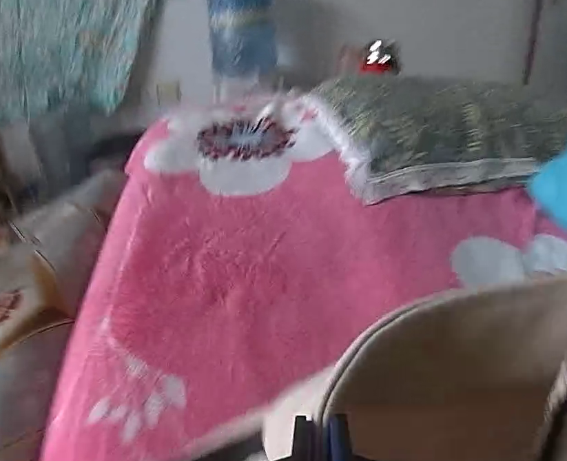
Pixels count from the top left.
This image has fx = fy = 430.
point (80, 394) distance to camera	22.6 centimetres
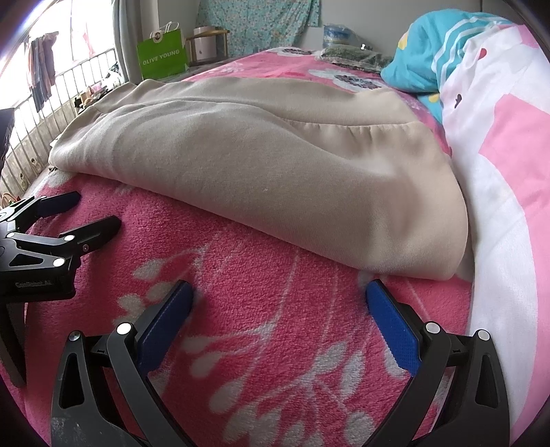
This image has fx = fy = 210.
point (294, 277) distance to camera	10.3 centimetres
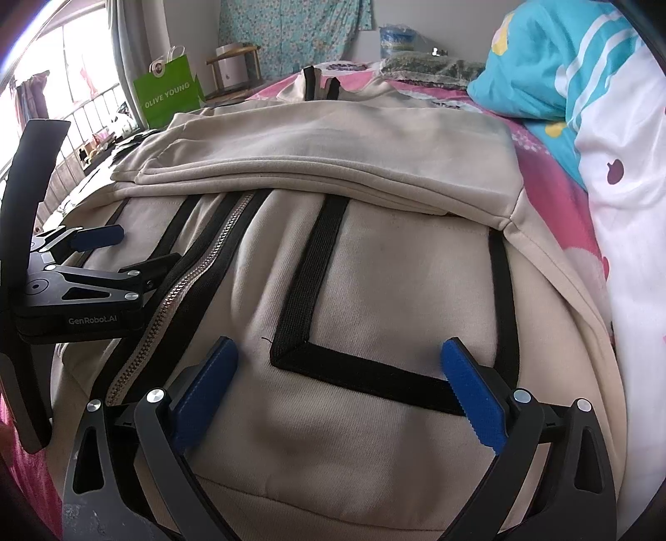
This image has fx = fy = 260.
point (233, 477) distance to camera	6.5 centimetres
